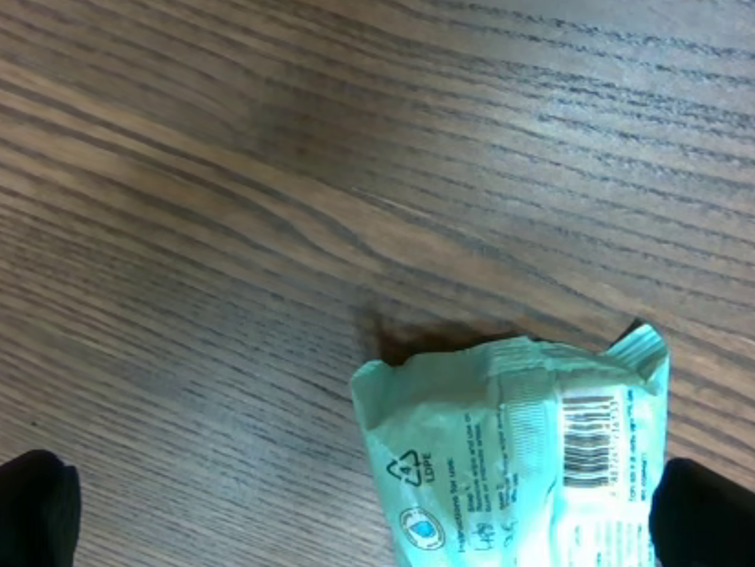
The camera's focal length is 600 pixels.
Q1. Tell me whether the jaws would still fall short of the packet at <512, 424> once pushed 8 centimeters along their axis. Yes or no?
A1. No.

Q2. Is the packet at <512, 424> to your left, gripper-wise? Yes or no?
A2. No.

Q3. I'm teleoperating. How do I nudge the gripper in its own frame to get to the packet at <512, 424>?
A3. Right 4.1 centimeters; down 2.9 centimeters; forward 5.0 centimeters.

